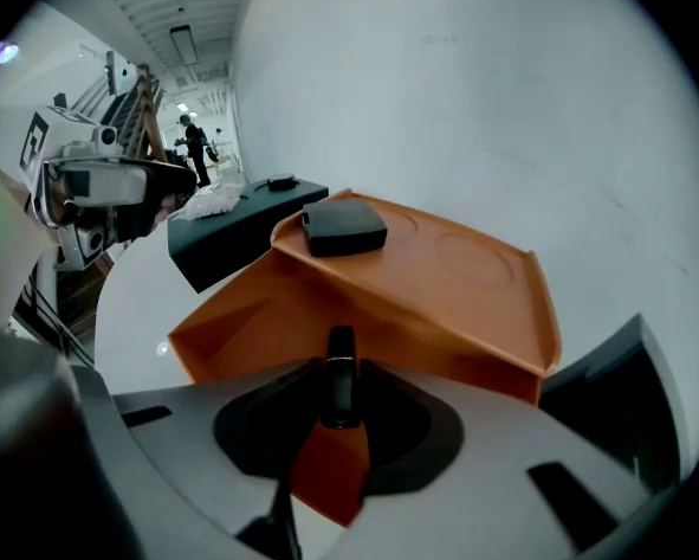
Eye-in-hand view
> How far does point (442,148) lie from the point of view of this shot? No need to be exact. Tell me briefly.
Looks like 21 cm.
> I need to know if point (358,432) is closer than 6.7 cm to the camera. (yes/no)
no
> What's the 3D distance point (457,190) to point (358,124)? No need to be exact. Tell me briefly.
approx 26 cm
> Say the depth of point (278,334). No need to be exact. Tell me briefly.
The camera is 16 cm from point (278,334).
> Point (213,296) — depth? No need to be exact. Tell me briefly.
Looks like 12 cm.
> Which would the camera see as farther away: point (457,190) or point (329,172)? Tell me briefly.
Point (329,172) is the more distant one.
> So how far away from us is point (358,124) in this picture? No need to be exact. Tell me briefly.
31 cm or so.
